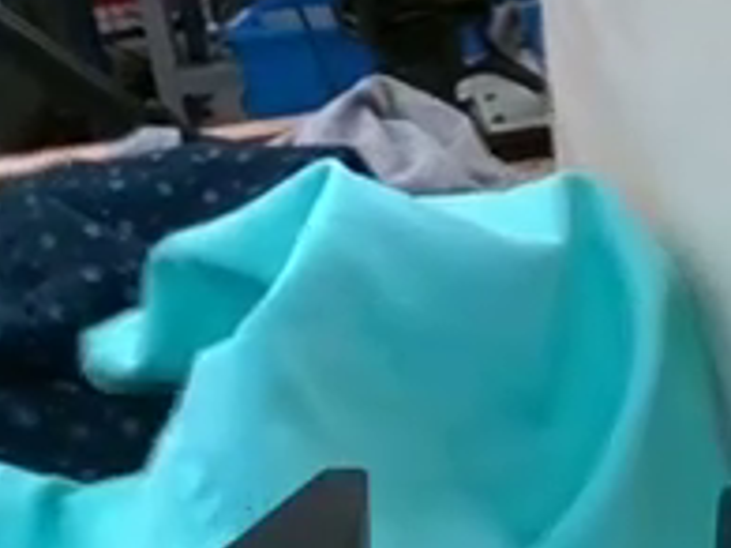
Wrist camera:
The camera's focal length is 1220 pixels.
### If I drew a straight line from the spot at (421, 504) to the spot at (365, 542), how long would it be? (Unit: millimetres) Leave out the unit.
166

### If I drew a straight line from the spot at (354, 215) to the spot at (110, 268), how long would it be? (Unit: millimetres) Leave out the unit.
129

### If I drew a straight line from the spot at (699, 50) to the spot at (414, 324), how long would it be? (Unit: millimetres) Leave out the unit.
84

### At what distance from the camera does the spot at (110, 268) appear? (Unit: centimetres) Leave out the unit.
36.5

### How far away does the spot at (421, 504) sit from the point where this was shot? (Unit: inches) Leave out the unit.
10.2

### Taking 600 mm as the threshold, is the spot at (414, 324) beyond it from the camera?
no

